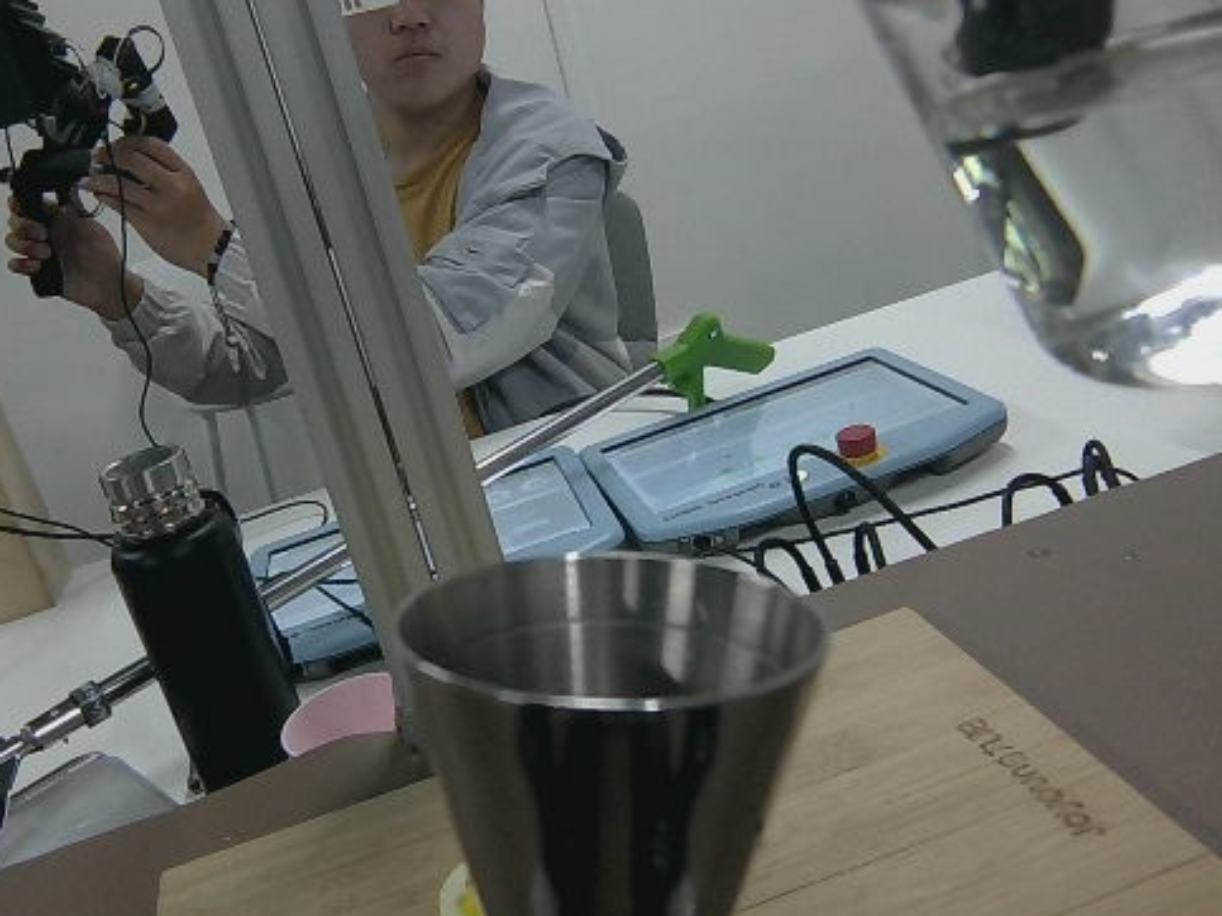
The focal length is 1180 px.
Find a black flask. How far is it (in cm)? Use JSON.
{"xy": [178, 563], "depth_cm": 64.1}
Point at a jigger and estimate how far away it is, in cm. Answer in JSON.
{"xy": [656, 762], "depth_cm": 15.8}
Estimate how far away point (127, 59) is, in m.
1.063
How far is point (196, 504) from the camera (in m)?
0.666
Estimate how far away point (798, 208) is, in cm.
256.5
